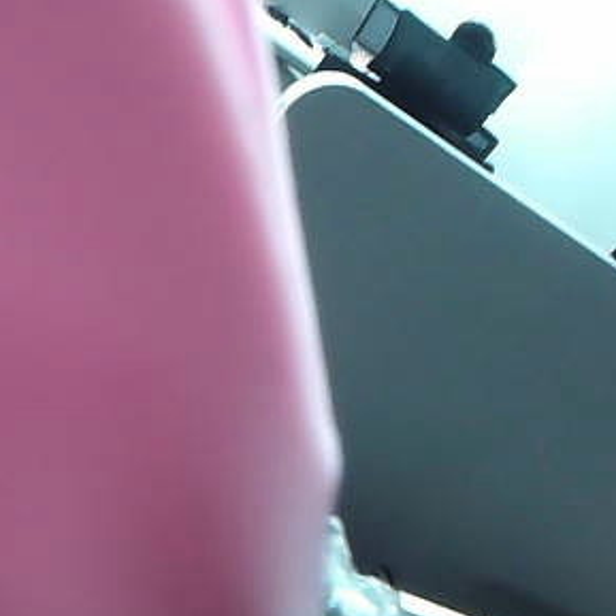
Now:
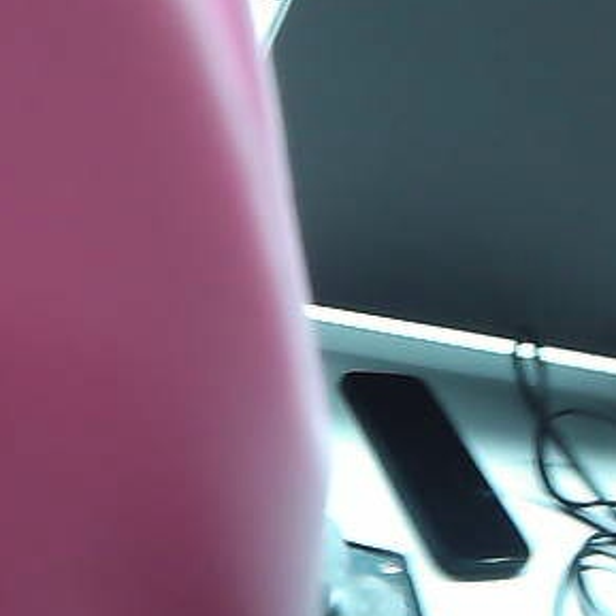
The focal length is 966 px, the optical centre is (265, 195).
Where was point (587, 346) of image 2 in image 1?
[439, 597]
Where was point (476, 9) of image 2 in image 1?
[391, 238]
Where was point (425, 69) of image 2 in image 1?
[333, 285]
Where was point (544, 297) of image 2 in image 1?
[406, 536]
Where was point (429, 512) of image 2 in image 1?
out of view
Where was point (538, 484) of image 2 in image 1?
out of view
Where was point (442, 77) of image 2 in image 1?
[348, 297]
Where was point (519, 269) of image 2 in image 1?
[386, 503]
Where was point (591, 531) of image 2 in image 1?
out of view
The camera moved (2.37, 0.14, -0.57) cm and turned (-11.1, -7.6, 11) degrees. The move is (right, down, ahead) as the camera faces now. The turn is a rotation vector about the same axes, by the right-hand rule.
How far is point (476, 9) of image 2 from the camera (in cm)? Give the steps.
Match in image 1: (391, 238)
Lens distortion: small
With the camera's turn undone = (391, 238) rotated by (11.1, 7.6, -11) degrees = (514, 11)
Disparity in x = 514 − 476 = 38 px
Pixels from centre = 514 − 265 = 249 px
Depth = (focal length × move right − pixels from centre × move ahead) / disparity = (966 × 2.37 − 249 × (-0.57)) / 38 = (2289.42 − (-141.93)) / 38 = 2431.35 / 38 = 64.0 cm
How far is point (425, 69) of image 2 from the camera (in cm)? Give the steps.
Match in image 1: (333, 285)
Lens distortion: small
With the camera's turn undone = (333, 285) rotated by (11.1, 7.6, -11) degrees = (462, 71)
Disparity in x = 462 − 425 = 37 px
Pixels from centre = 462 − 265 = 197 px
Depth = (focal length × move right − pixels from centre × move ahead) / disparity = (966 × 2.37 − 197 × (-0.57)) / 37 = (2289.42 − (-112.29)) / 37 = 2401.71 / 37 = 64.9 cm
